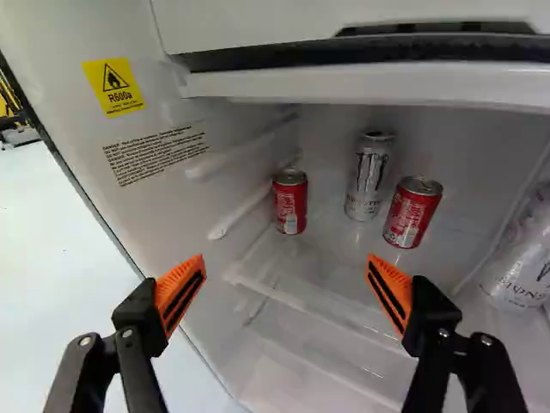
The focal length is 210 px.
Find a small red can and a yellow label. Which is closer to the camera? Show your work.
Small red can: pixel (291, 201), depth ≈ 32.1 cm
Yellow label: pixel (115, 85), depth ≈ 13.6 cm
Compare the depths: 13.6 < 32.1
Closer to the camera: yellow label
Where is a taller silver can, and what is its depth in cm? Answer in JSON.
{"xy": [369, 177], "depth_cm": 33.0}
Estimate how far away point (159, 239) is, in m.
0.195
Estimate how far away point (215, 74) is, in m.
0.153
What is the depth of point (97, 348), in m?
0.101
